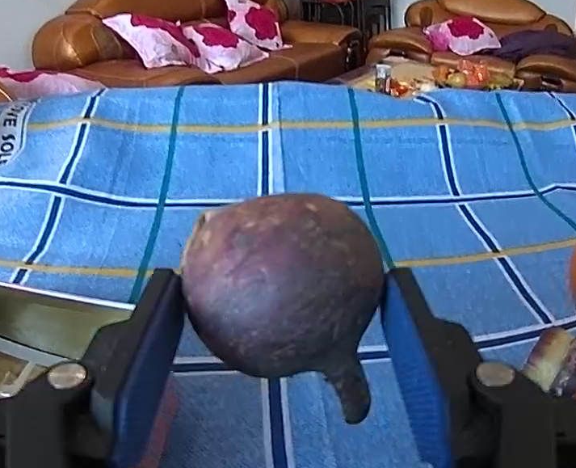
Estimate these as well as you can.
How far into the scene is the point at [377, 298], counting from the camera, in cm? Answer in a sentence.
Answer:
Its depth is about 11.3 centimeters.
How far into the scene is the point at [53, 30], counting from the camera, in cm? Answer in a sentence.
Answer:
Its depth is about 212.5 centimeters.
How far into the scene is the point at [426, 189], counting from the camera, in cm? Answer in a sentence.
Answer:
Its depth is about 38.8 centimeters.
